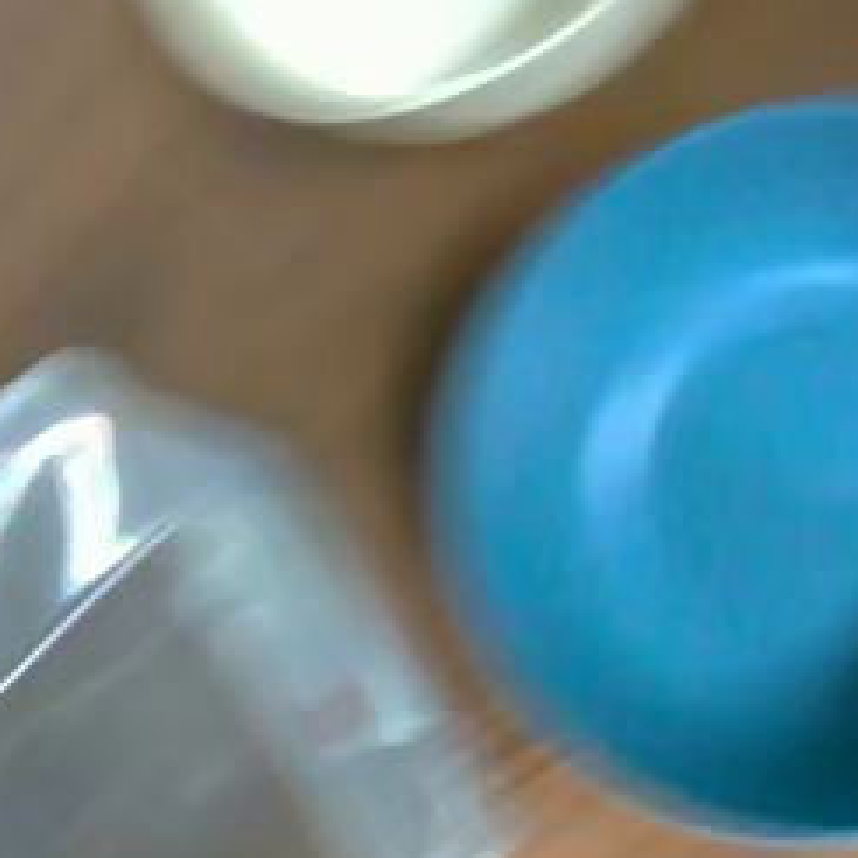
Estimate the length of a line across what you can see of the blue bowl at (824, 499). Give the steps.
True span ~ 17.8 cm
Edge pixels: (824, 99), (824, 838)
Apparent span = 838 - 99 = 739 px
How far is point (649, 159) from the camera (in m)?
0.283
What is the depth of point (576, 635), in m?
0.321
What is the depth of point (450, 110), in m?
0.310
